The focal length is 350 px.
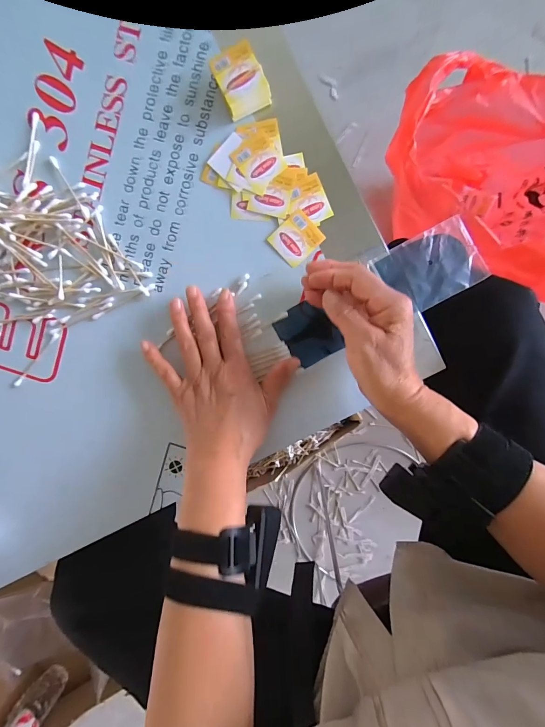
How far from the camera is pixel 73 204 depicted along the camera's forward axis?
1.145 ft

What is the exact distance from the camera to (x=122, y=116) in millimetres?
344

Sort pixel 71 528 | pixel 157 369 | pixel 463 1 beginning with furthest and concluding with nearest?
pixel 463 1 > pixel 71 528 > pixel 157 369

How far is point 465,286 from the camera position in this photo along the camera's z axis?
336 millimetres

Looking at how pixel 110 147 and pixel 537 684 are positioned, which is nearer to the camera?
pixel 537 684

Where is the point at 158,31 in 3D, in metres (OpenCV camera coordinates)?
(-0.110, -0.318, 0.333)

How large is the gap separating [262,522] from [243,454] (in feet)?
0.218

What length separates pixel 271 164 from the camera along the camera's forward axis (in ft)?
1.105

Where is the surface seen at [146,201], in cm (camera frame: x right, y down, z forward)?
(-12.7, -16.4, 35.1)

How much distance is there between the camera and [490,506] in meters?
0.247

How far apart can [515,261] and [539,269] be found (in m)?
0.034

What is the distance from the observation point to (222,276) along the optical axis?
0.351m

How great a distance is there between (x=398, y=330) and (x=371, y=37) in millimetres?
833

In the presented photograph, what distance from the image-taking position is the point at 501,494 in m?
0.245

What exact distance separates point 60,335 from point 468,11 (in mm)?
996

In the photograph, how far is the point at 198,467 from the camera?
1.011ft

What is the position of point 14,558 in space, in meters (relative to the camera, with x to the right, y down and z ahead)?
(-0.307, 0.231, 0.414)

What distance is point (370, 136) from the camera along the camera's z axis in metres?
0.766

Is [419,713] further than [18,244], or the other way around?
[18,244]

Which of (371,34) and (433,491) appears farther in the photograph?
(371,34)

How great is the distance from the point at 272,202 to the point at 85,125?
0.202m

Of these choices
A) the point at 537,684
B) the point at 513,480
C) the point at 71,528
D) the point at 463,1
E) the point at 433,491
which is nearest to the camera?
the point at 537,684

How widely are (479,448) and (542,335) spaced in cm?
14.8
